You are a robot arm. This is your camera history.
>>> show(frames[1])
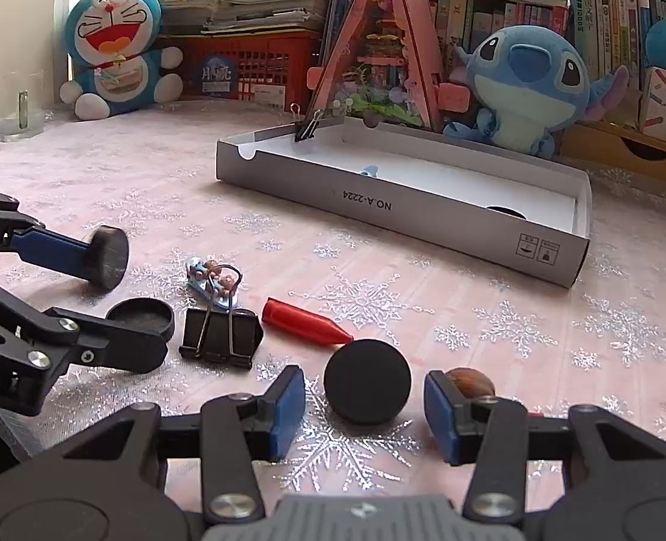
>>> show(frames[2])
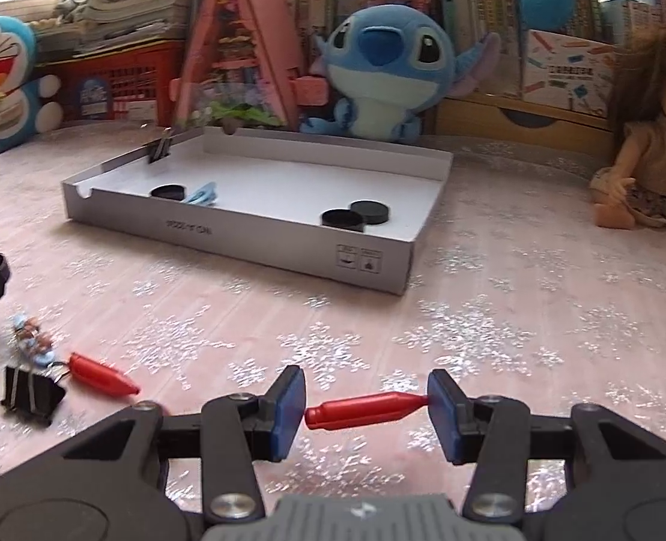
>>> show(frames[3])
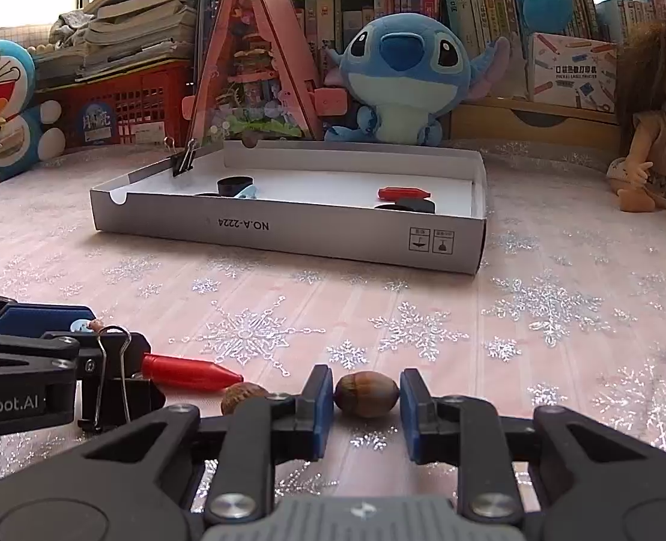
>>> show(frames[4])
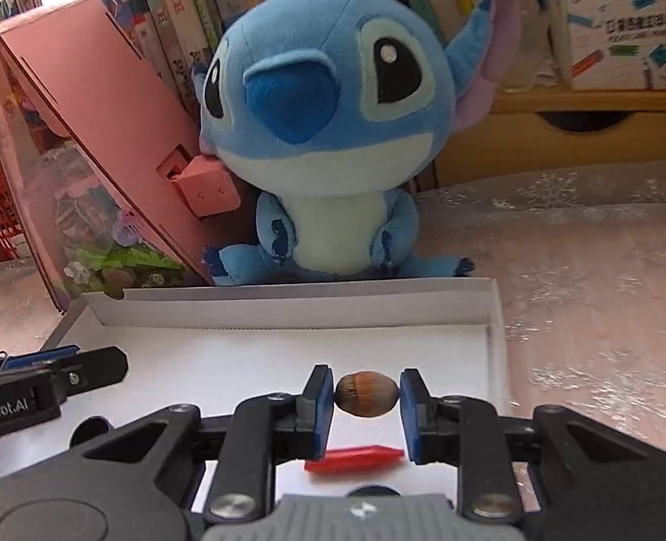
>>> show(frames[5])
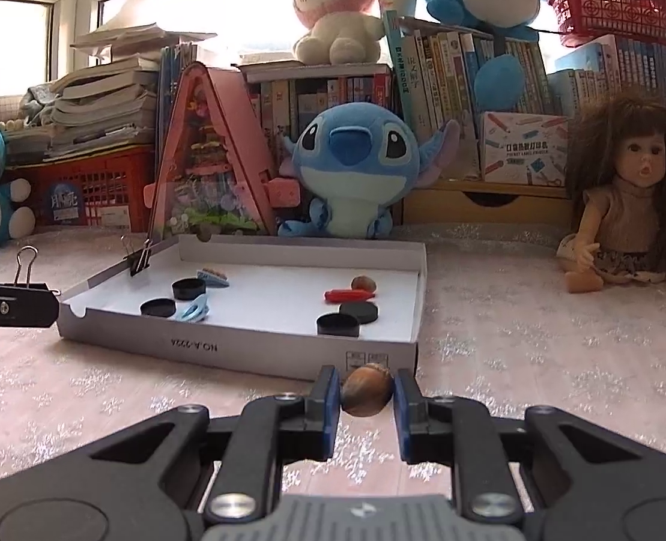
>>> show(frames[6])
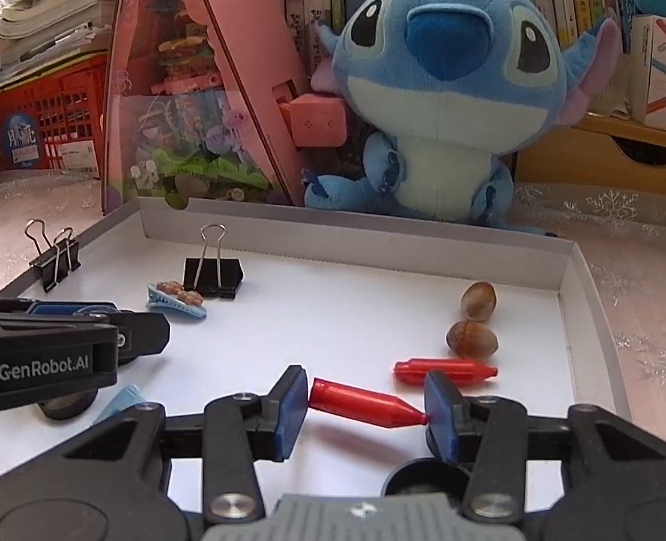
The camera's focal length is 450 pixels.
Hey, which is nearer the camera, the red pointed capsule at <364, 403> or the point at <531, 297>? The red pointed capsule at <364, 403>.
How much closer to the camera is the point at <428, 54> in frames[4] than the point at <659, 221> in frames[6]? 8.0 cm.
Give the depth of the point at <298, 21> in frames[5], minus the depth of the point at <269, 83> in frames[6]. 40.4 cm.
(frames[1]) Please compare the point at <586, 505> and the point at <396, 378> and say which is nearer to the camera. The point at <586, 505>.
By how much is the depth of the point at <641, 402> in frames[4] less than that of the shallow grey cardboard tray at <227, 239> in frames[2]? 11.6 cm.
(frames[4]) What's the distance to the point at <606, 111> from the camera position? 26.5 cm.
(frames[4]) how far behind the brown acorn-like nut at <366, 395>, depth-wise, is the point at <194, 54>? 19.7 cm.
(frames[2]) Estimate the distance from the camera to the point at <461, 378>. 20.4 cm.
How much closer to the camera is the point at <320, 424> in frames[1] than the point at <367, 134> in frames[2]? 31.3 cm.
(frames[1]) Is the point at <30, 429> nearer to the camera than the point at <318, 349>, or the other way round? The point at <30, 429>.
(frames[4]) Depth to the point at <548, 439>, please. 7.3 cm.
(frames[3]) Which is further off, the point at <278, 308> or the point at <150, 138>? The point at <150, 138>.
